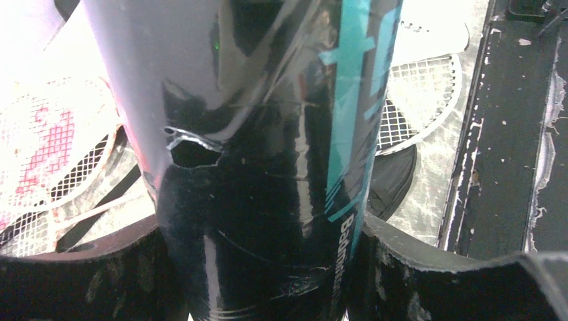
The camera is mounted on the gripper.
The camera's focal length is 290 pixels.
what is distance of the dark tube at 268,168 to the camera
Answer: 6.1 centimetres
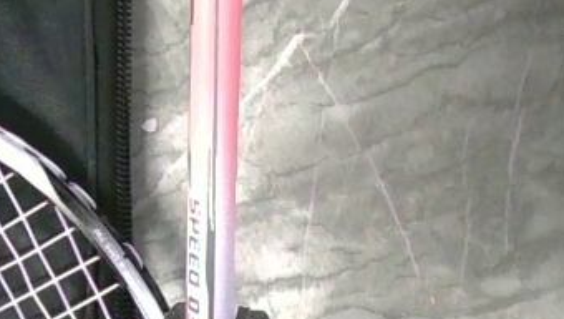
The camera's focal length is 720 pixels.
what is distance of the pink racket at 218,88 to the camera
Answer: 10.4 centimetres
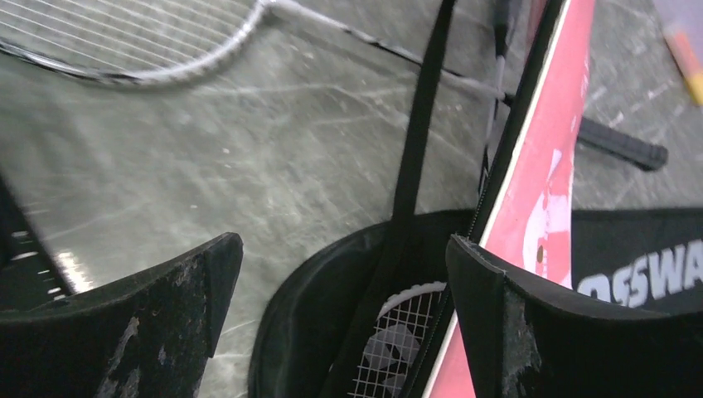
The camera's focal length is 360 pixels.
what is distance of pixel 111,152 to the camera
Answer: 22.8 centimetres
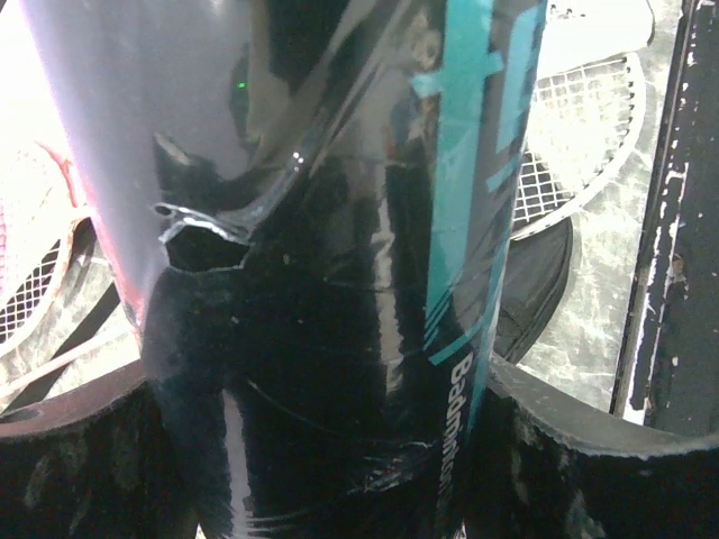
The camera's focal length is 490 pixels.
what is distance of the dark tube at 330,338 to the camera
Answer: 6.4 centimetres
